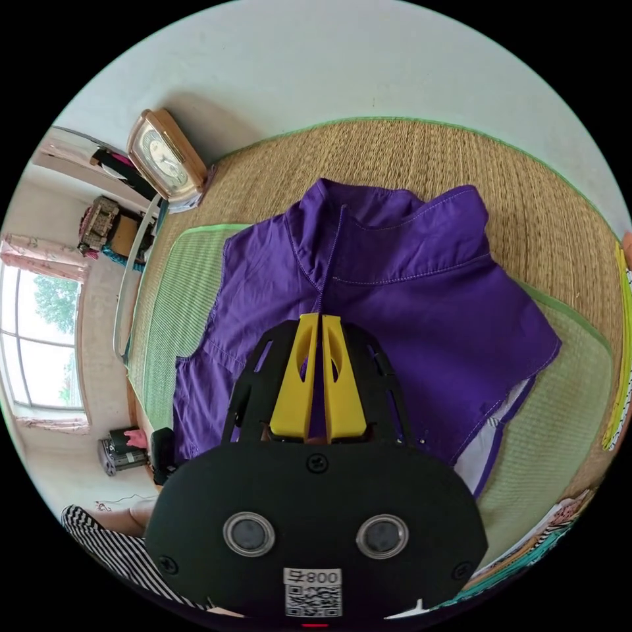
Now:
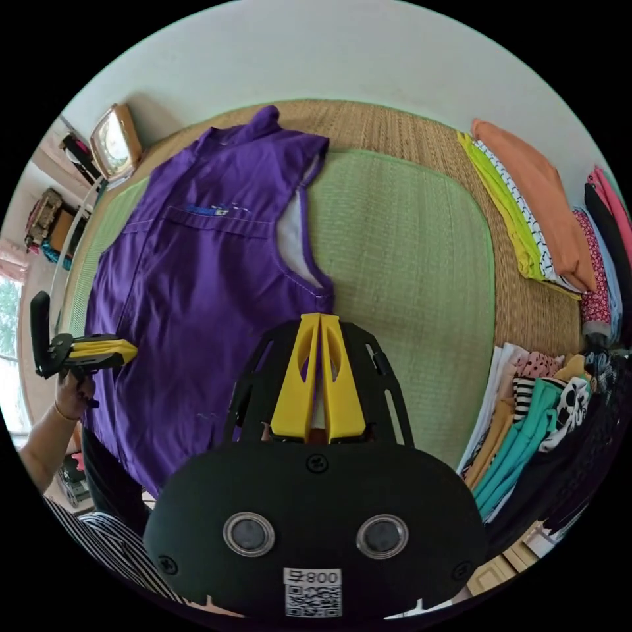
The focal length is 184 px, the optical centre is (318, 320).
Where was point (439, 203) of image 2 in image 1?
out of view
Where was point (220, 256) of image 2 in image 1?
hidden
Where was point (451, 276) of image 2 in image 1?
out of view
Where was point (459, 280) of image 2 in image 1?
out of view
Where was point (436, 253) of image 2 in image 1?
out of view
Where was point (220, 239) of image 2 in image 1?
hidden
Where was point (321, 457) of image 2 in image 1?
on the gripper
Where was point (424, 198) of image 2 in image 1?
out of view
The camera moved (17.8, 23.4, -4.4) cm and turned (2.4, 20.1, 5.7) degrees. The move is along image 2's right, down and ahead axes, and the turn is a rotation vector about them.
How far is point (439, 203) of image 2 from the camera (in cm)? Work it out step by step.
In image 1: out of view, so can't triangulate
Depth by eye ≈ 19.2 cm
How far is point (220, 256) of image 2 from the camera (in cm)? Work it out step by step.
In image 1: hidden, so can't triangulate
Depth by eye ≈ 20.2 cm
